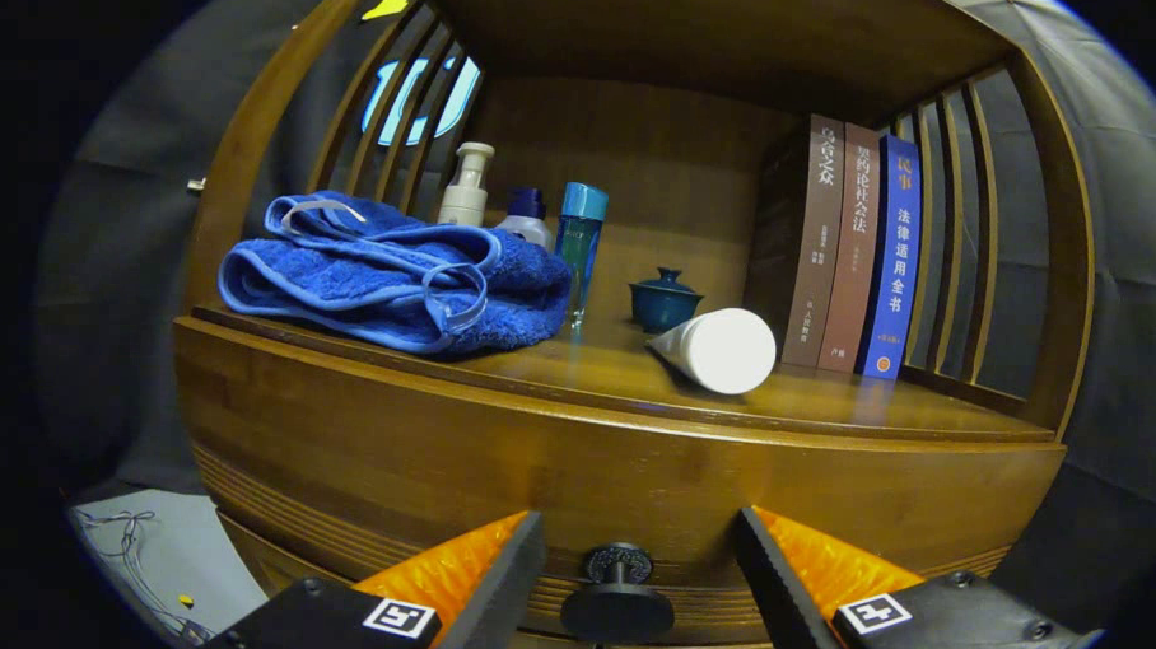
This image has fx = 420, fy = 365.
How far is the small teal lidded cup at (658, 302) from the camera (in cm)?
40.0
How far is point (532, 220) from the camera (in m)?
0.364
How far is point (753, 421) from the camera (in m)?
0.142
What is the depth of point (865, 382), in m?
0.279
